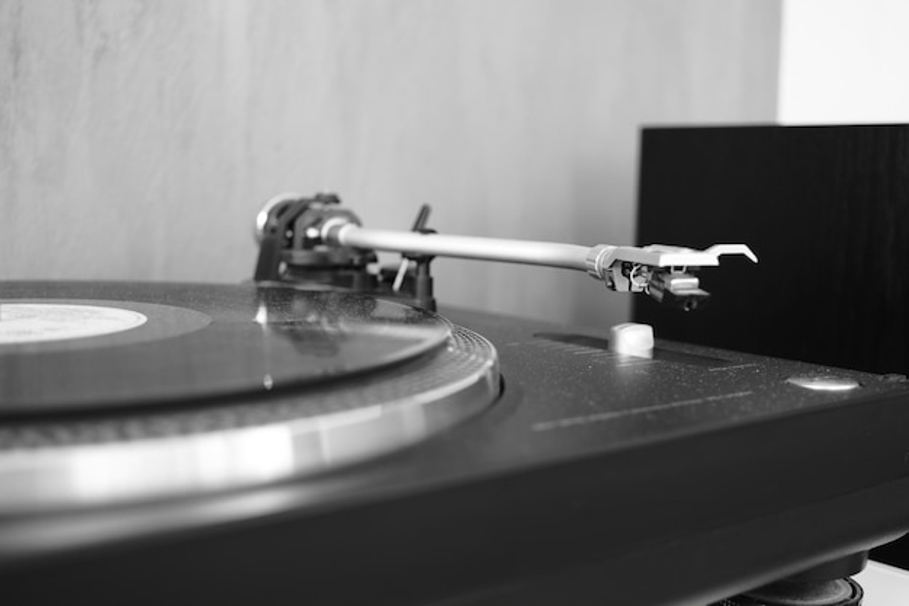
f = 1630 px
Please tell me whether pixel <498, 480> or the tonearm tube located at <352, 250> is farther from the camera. The tonearm tube located at <352, 250>
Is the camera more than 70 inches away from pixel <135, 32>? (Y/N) N
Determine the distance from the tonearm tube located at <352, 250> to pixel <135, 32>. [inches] Roughly 5.7 inches
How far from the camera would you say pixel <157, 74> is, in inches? Roughly 29.7 inches
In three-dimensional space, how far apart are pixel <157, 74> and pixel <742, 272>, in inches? Roughly 11.8 inches
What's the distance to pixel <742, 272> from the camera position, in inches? Roughly 31.8 inches
